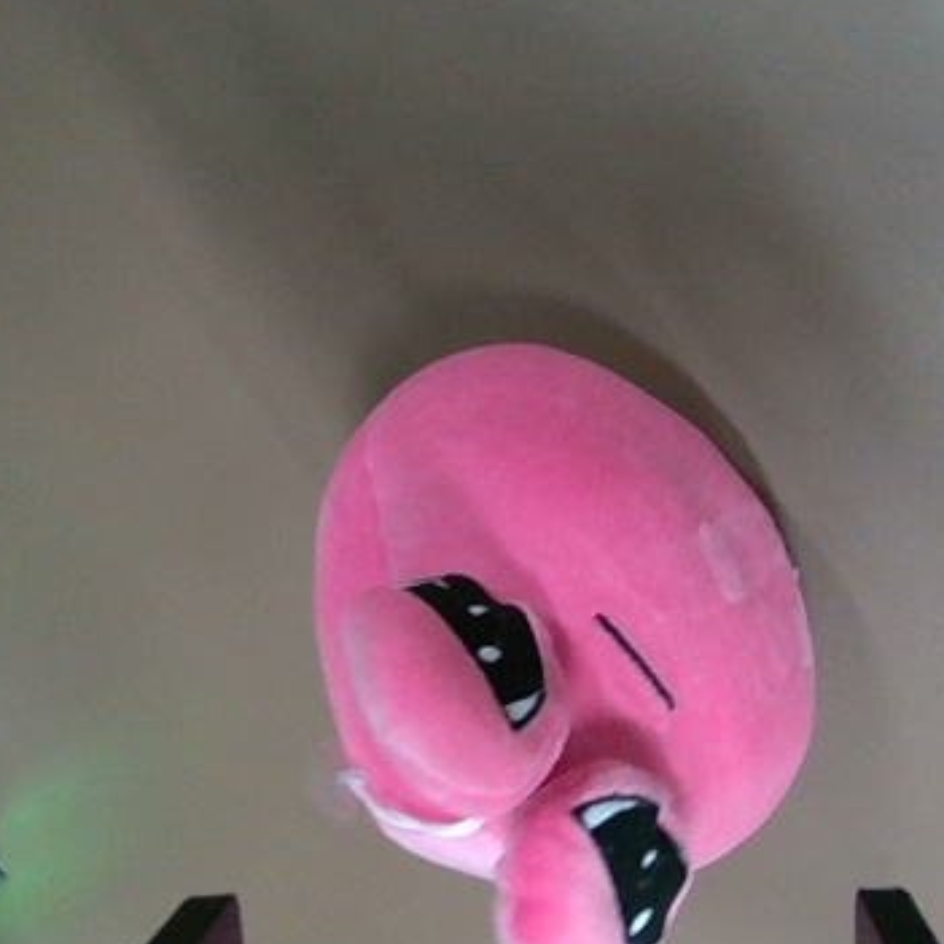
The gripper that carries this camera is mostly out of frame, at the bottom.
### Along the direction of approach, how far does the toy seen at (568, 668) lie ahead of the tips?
It's 113 millimetres.

